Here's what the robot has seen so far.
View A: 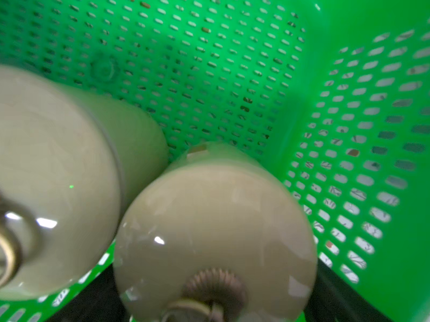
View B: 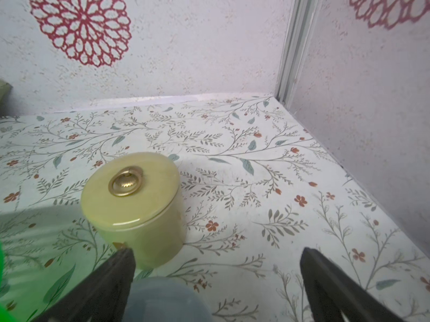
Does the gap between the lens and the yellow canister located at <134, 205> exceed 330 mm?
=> No.
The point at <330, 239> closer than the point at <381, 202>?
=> Yes.
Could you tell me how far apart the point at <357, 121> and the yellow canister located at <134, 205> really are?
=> 385 mm.
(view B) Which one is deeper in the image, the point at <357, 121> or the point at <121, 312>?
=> The point at <357, 121>.
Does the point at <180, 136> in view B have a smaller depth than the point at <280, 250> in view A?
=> No.
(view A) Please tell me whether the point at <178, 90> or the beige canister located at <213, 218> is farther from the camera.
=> The point at <178, 90>.
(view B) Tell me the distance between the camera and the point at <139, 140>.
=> 350 mm.
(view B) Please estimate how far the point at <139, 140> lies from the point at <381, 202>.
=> 441 mm.
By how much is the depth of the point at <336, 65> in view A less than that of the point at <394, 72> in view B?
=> 136 mm.
